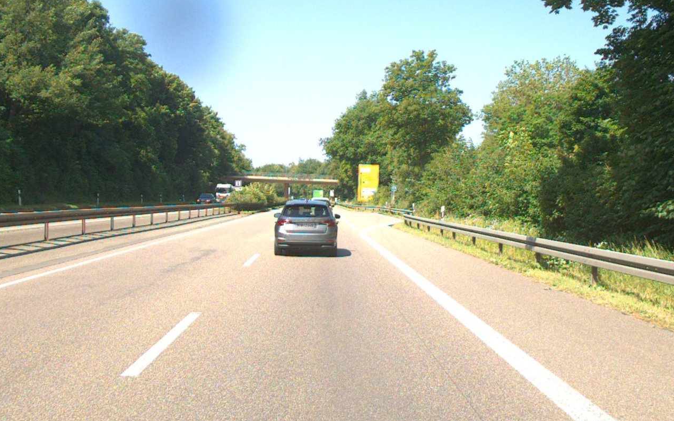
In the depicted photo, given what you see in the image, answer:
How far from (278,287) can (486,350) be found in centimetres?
658

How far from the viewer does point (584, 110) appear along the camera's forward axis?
6245 cm

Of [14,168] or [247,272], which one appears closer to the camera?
[247,272]

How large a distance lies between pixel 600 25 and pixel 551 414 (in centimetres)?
1740

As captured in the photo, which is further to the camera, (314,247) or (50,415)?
(314,247)

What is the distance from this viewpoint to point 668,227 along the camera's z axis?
1694 cm

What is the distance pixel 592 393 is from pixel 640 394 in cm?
38

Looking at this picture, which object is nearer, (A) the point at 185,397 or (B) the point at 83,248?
(A) the point at 185,397

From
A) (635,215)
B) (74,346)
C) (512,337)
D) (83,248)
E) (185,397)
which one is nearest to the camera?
(185,397)

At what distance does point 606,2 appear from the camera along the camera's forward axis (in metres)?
21.7

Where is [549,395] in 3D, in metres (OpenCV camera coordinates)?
(1.74, 1.44, 7.03)

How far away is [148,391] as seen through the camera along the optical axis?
689 centimetres

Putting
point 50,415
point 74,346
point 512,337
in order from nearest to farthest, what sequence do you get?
point 50,415, point 74,346, point 512,337

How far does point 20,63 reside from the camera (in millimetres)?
65538

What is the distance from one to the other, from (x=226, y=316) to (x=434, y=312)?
2.91 meters

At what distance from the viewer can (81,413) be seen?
619 cm

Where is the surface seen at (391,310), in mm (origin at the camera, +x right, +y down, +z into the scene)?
(760, 1339, 11996)

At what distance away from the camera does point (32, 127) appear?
242 feet

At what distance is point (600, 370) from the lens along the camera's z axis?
793 cm

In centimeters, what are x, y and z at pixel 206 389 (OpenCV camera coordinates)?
(-107, 140, 703)

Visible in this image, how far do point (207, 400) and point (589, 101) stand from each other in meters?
59.0

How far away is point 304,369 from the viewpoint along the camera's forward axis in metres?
7.91

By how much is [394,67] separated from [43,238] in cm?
4868
